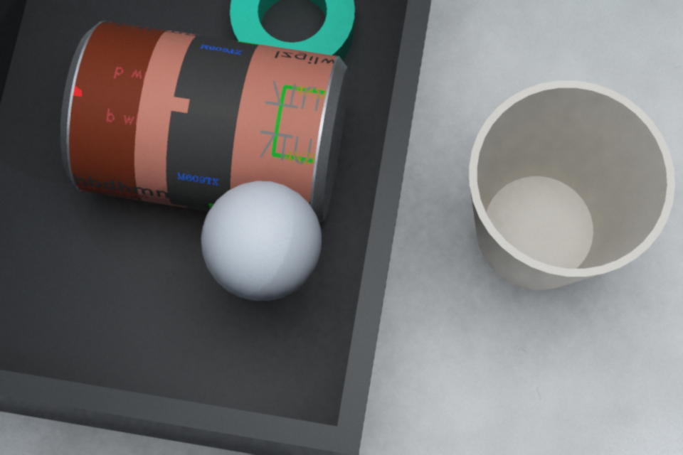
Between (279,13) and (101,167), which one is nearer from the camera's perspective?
(101,167)

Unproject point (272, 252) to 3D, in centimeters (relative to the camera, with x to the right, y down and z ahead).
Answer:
(-2.6, 0.9, 42.7)

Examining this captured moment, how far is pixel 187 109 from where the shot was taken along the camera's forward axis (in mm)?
455

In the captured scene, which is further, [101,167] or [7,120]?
[7,120]

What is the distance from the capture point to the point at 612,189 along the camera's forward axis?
49.0 cm

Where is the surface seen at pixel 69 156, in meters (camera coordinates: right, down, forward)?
(-0.111, -0.029, 0.466)

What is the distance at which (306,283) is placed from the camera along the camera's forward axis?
0.511 metres

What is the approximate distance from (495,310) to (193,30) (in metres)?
0.194

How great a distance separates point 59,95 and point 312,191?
0.150 m

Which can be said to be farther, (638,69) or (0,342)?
(638,69)

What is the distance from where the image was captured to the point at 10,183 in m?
0.524

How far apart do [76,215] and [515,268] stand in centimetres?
20.2

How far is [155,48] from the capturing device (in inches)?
18.33

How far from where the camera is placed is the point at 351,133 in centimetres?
52.9

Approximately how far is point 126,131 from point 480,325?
178 millimetres

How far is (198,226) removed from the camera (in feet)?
1.701

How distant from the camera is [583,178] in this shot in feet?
1.665
